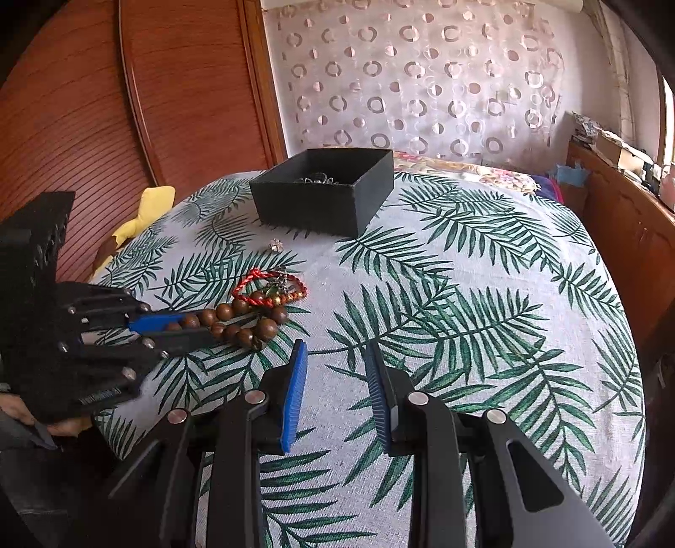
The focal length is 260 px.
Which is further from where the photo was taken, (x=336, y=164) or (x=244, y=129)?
(x=244, y=129)

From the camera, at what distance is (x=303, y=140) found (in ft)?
6.973

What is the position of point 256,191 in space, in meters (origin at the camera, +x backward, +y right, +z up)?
(-0.264, -0.087, 0.102)

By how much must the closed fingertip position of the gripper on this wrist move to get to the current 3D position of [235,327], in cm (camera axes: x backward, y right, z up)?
(-3.8, -7.0, 0.7)

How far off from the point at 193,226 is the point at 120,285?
14.1 centimetres

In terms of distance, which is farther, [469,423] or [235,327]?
[235,327]

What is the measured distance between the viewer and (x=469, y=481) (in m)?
0.088

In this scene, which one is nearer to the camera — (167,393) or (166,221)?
(167,393)

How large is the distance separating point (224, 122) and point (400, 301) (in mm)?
1242

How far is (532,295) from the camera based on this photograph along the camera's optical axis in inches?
6.57

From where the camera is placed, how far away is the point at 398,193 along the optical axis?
316 mm

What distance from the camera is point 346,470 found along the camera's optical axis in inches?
4.21

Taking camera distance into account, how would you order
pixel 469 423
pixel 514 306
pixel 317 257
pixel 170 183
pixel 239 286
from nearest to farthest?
pixel 469 423 < pixel 514 306 < pixel 239 286 < pixel 317 257 < pixel 170 183

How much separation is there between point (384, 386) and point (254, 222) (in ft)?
0.907

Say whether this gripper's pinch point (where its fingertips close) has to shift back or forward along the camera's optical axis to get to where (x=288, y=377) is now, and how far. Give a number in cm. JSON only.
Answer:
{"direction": "back", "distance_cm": 3.8}

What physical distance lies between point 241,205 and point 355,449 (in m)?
0.353

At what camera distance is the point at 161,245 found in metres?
0.317

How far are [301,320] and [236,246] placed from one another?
0.141 m

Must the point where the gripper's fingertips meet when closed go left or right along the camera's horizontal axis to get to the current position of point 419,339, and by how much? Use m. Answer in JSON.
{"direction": "right", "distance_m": 0.052}

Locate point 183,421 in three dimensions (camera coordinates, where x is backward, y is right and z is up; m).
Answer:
(-0.061, -0.046, -0.042)

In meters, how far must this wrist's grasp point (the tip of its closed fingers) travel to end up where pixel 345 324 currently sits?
0.049

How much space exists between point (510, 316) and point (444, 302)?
5.4cm

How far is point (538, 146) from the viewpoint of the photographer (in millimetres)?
1316

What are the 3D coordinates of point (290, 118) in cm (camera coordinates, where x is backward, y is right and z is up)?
(-200.3, -42.1, 151.8)

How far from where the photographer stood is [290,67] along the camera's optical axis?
1.634 metres

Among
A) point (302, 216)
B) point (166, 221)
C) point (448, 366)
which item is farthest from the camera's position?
point (166, 221)

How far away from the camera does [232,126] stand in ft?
3.351
